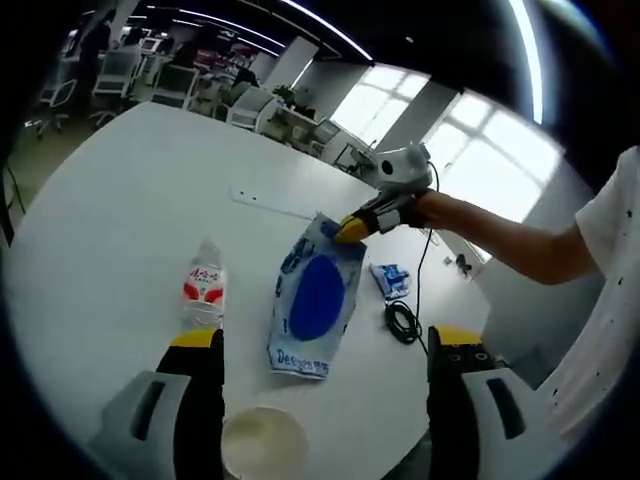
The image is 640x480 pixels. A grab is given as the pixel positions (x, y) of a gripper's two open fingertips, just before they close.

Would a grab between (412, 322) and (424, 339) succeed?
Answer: No

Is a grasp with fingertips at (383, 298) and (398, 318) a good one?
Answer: Yes

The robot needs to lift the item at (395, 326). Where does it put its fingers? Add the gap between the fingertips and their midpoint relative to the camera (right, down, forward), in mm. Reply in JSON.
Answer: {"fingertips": [[403, 325], [416, 343]], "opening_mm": 57, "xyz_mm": [194, 223, 421]}

